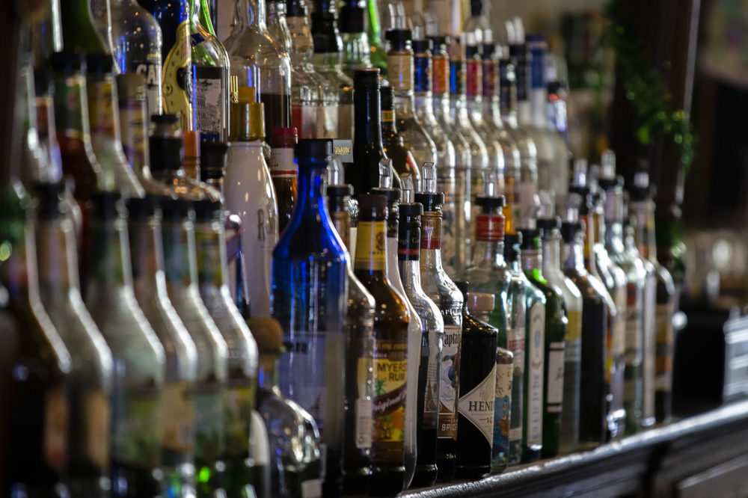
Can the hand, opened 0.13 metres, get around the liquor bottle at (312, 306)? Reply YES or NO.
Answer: YES
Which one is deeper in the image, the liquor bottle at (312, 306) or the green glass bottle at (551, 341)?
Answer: the green glass bottle
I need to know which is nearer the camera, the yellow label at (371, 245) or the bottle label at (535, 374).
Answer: the yellow label
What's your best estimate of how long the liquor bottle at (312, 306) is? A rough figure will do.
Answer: approximately 0.3 metres
